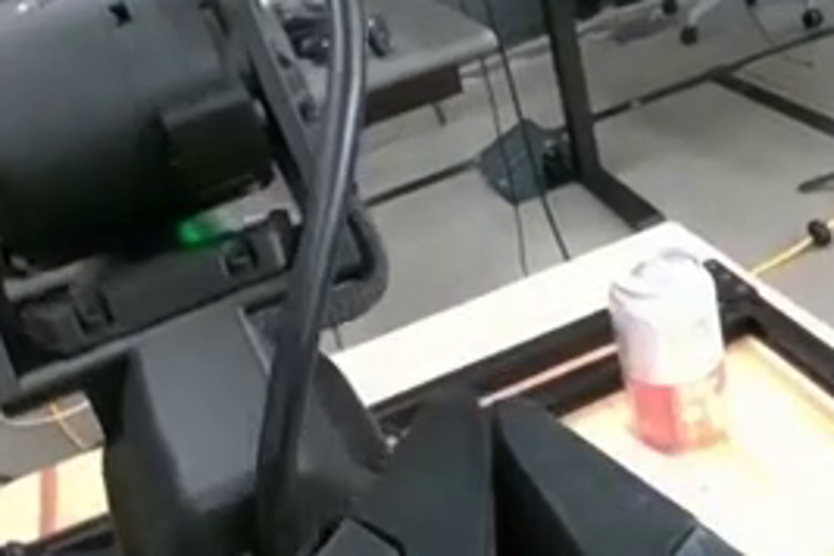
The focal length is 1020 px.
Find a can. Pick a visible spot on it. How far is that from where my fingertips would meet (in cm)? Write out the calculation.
Where the fingertips would meet: pixel (511, 430), depth ≈ 10.9 cm
Can: pixel (660, 295), depth ≈ 61.6 cm
Ahead = object depth - fingertip depth = 61.6 - 10.9 = 50.7 cm
Right of the fingertips ≈ 14.0 cm
Down from the fingertips ≈ 0.4 cm
Straight-line distance = √(ahead² + right² + down²) = √(50.7² + 14.0² + 0.4²) = 52.6 cm
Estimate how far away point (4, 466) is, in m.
2.32
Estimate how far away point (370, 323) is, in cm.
252.9
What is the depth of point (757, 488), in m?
0.61
